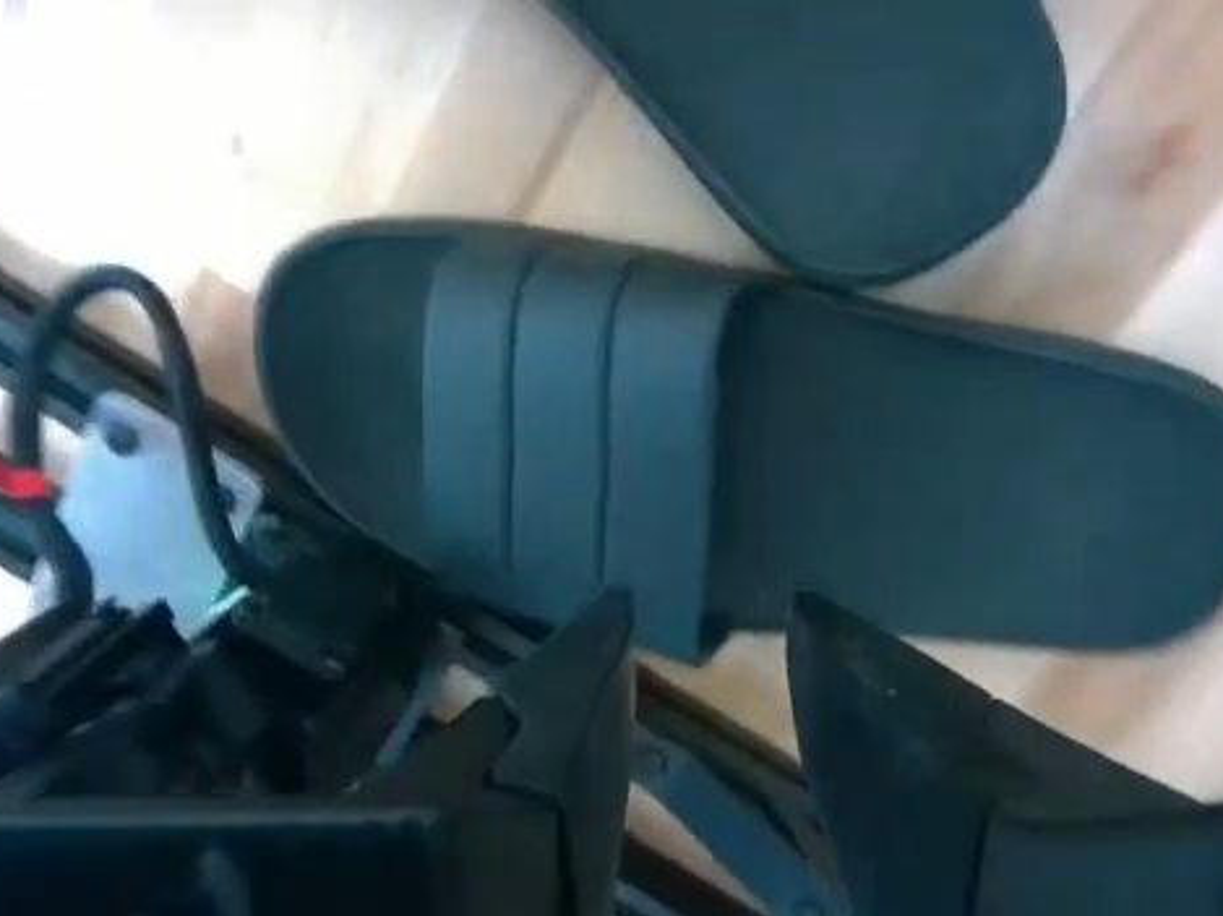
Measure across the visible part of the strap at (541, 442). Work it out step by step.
Physical size: about 6.3 cm
Edge pixels: (425, 432), (713, 457)
Size in pixels = sqrt((713 - 425)^2 + (457 - 432)^2) = 289 px
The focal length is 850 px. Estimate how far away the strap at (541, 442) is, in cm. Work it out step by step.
Distance from the camera = focal length * physical size / size in pixels = 850 * 6.3 / 289 = 18.5 cm
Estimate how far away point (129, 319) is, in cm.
23.6
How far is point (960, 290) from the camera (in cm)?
20.4
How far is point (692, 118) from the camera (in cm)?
19.6
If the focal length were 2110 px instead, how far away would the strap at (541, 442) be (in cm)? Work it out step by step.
Distance from the camera = focal length * physical size / size in pixels = 2110 * 6.3 / 289 = 46.0 cm
